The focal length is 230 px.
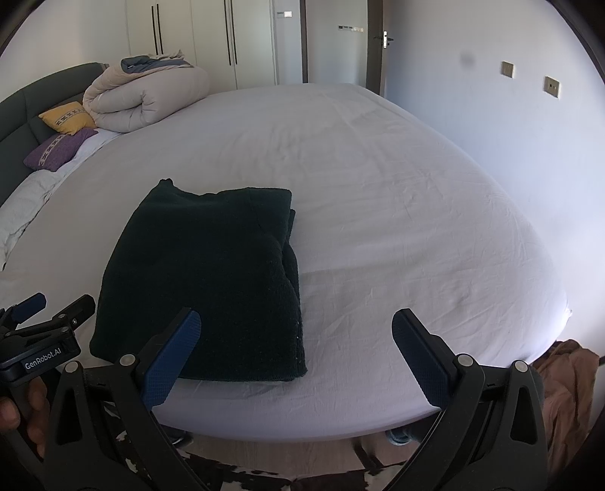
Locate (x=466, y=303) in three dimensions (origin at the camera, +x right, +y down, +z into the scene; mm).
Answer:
(146, 45, 168)

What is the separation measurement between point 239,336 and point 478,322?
0.192 m

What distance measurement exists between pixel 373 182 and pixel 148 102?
1.222 m

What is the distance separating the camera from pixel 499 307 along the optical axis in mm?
159

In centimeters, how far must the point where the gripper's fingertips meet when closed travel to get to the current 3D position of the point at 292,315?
2.6

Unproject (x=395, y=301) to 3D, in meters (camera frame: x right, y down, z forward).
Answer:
(0.078, 0.040, 0.181)

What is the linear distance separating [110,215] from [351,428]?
1.605 ft

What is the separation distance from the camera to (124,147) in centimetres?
65.7

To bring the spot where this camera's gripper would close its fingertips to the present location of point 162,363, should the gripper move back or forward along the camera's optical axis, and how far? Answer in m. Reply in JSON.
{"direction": "back", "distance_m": 0.061}

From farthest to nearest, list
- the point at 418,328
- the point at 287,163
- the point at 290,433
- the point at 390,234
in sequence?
1. the point at 287,163
2. the point at 390,234
3. the point at 290,433
4. the point at 418,328

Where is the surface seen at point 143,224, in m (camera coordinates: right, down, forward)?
(-0.170, -0.031, 0.213)

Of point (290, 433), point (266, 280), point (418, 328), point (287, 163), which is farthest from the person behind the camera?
point (287, 163)

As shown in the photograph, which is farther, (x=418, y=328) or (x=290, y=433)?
(x=290, y=433)

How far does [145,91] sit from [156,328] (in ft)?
4.193

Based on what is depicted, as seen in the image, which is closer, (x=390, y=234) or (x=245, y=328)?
(x=245, y=328)

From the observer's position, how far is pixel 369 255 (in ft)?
0.712

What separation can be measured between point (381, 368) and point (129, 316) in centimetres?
20.1

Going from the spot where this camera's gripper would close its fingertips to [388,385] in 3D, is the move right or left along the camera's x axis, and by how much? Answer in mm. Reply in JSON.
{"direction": "right", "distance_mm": 59}

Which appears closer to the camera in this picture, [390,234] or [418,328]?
[418,328]

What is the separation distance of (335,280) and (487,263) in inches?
6.80

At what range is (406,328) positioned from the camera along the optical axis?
0.093 m

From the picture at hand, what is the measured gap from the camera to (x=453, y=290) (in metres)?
0.179

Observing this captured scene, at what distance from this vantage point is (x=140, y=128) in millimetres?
922

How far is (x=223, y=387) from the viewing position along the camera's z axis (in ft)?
0.459

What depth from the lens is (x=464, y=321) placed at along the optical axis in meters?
0.157

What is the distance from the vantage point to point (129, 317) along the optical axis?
6.06 inches

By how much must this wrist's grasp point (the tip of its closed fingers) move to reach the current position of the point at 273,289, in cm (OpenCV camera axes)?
(-2.0, -1.0, 3.6)
